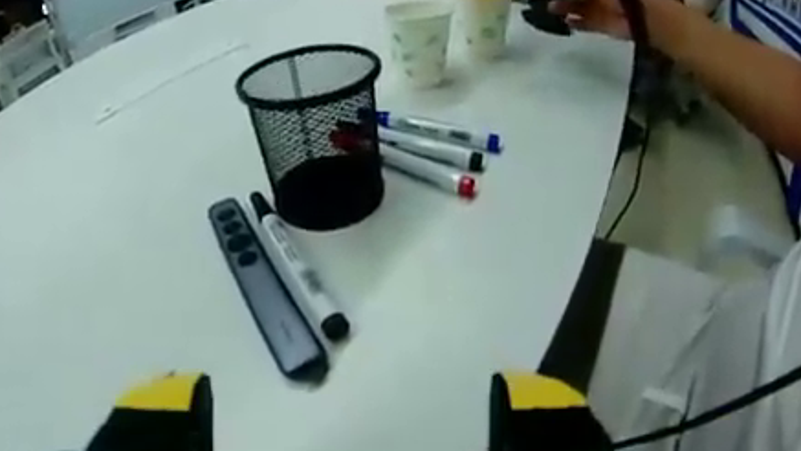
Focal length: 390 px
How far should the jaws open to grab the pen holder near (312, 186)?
About 7.2 centimetres.
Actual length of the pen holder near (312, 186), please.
About 12.7 centimetres.
